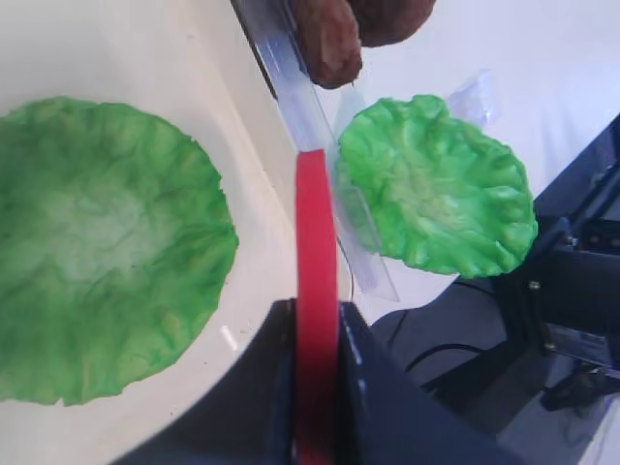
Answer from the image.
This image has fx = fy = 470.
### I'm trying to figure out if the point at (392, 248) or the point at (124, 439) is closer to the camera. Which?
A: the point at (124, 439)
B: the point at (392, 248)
A

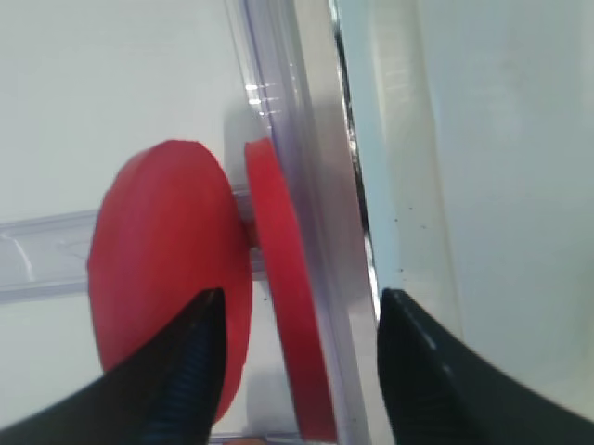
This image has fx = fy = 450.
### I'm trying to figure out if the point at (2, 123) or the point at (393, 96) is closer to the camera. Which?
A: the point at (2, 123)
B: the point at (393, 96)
B

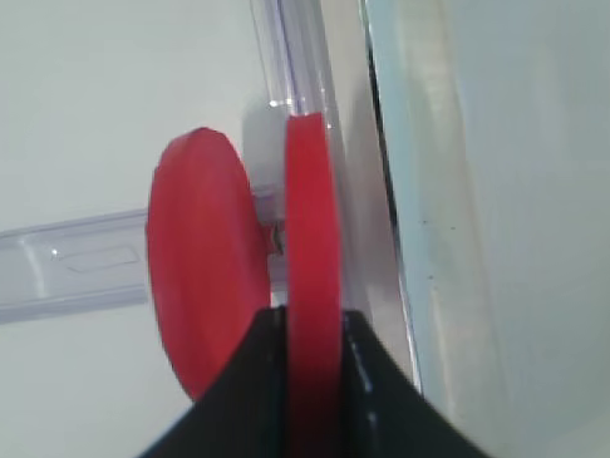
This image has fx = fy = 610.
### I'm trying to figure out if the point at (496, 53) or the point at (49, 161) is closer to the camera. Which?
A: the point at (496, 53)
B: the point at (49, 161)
A

